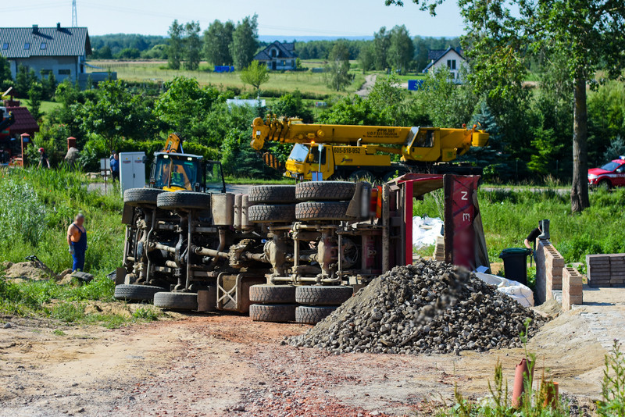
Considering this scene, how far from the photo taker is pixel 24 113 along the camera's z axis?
43781 mm

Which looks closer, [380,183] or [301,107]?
[380,183]

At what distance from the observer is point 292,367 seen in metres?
8.36

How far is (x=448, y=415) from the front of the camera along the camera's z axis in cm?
577

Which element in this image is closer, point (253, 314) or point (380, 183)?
point (253, 314)

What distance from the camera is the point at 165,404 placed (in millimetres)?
6777

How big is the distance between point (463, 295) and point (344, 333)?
5.69ft

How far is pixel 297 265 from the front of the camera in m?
11.6

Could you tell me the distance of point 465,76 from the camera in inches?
1714

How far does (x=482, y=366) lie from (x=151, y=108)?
45091 mm

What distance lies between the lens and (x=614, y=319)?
9.98 metres

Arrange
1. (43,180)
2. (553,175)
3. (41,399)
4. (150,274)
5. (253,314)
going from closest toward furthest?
(41,399), (253,314), (150,274), (43,180), (553,175)

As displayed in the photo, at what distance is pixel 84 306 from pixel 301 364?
567 cm

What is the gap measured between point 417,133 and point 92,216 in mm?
12367

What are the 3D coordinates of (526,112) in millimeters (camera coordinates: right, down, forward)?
(11564, -5160, 40625)

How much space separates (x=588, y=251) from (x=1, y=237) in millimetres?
14533

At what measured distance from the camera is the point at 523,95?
4025 cm

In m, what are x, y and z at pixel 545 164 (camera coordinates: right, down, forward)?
(11.80, -2.23, 38.12)

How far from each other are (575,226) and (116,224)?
43.5 feet

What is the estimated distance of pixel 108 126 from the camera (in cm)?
3659

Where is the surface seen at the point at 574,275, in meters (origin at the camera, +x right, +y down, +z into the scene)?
(3.81, 0.97, 10.95)

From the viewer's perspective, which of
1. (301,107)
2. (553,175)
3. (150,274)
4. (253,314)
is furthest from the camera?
(301,107)

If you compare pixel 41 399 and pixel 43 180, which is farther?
pixel 43 180
